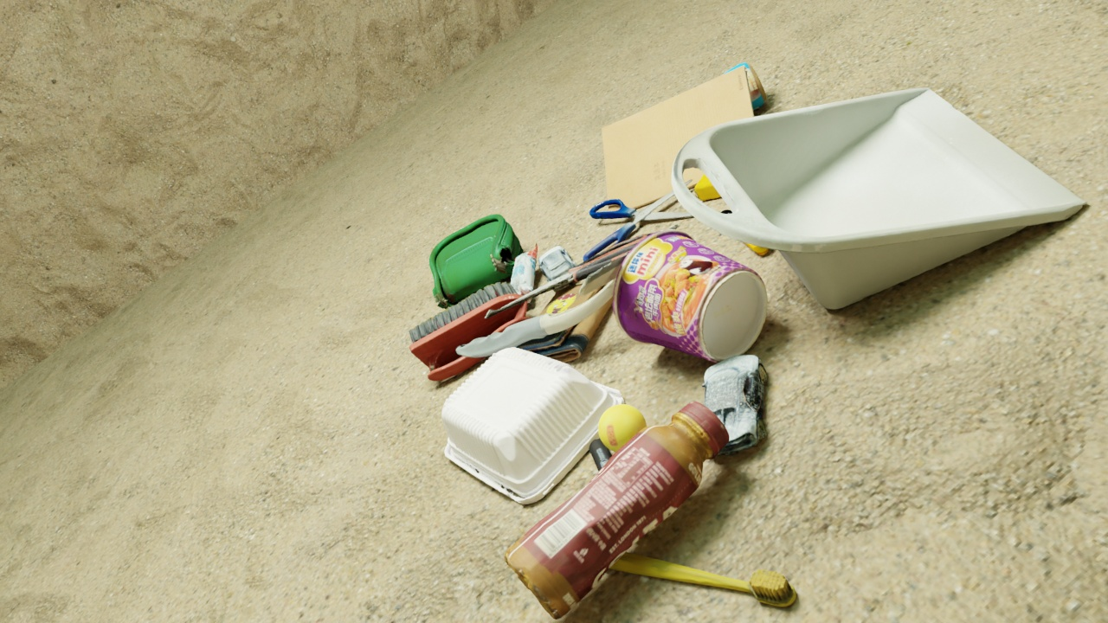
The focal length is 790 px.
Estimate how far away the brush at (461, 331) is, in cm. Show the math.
Edges: (420, 361), (528, 303)
Physical size across the view ≈ 14.4 cm
Apparent size = √((528 − 420)² + (361 − 303)²) = 123 px
Depth = focal length × physical size ÷ apparent size = 790 × 14.4 ÷ 123 = 92.5 cm
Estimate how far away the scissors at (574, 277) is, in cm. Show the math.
Edges: (487, 318), (643, 236)
Physical size across the view ≈ 19.6 cm
Apparent size = √((643 − 487)² + (318 − 236)²) = 176 px
Depth = focal length × physical size ÷ apparent size = 790 × 19.6 ÷ 176 = 88.0 cm
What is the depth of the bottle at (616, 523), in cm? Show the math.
Edges: (528, 589), (718, 418)
Physical size across the view ≈ 17.8 cm
Apparent size = √((718 − 528)² + (589 − 418)²) = 256 px
Depth = focal length × physical size ÷ apparent size = 790 × 17.8 ÷ 256 = 54.9 cm
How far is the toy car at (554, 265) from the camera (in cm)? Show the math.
Edges: (541, 271), (568, 253)
Physical size across the view ≈ 4.0 cm
Apparent size = √((568 − 541)² + (271 − 253)²) = 32 px
Depth = focal length × physical size ÷ apparent size = 790 × 4.0 ÷ 32 = 98.8 cm
